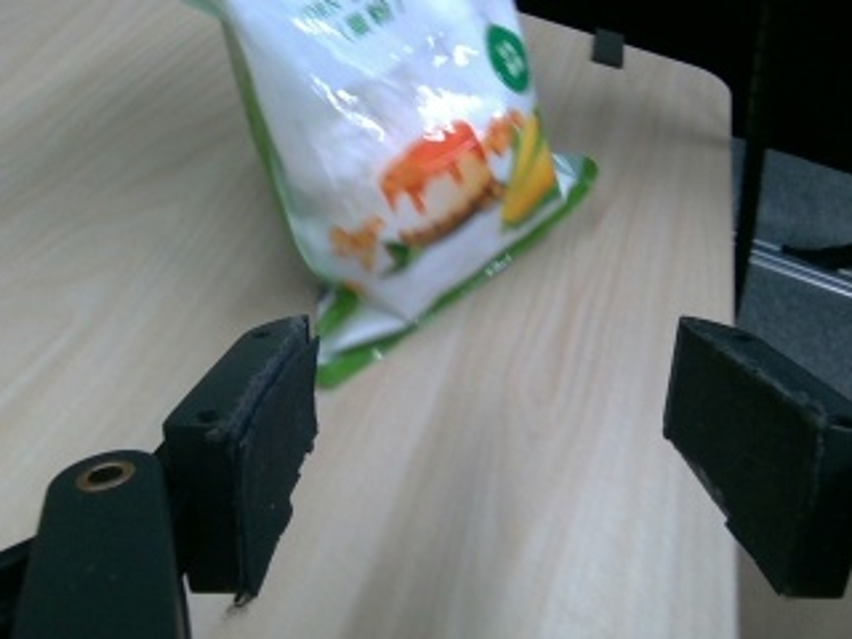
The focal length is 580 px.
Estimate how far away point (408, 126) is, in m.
0.179
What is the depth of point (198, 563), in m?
0.072
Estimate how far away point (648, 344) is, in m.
0.228
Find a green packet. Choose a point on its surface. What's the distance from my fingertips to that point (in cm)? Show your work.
Where the fingertips would meet: at (491, 358), depth ≈ 11.4 cm
Green packet: at (424, 179), depth ≈ 18.3 cm
Ahead = object depth - fingertip depth = 18.3 - 11.4 = 6.9 cm
Right of the fingertips ≈ -1.5 cm
Down from the fingertips ≈ -5.2 cm
Straight-line distance = sqrt(ahead^2 + right^2 + down^2) = sqrt(6.9^2 + (-1.5)^2 + (-5.2)^2) = 8.8 cm
